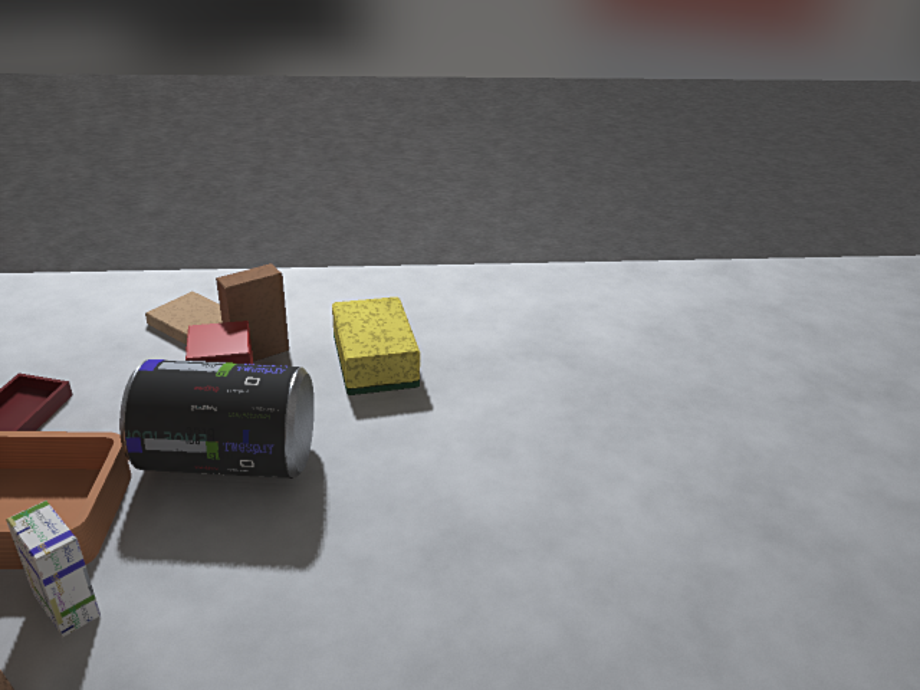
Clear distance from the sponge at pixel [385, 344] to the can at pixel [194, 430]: 0.048 m
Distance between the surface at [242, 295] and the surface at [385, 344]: 0.117 m
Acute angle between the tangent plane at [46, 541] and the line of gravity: 90 degrees
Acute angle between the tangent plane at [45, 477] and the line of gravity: 90 degrees
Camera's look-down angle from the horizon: 33 degrees
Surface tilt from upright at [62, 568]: 0 degrees
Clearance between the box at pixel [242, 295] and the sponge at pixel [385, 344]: 0.038 m
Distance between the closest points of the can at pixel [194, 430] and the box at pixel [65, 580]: 0.071 m
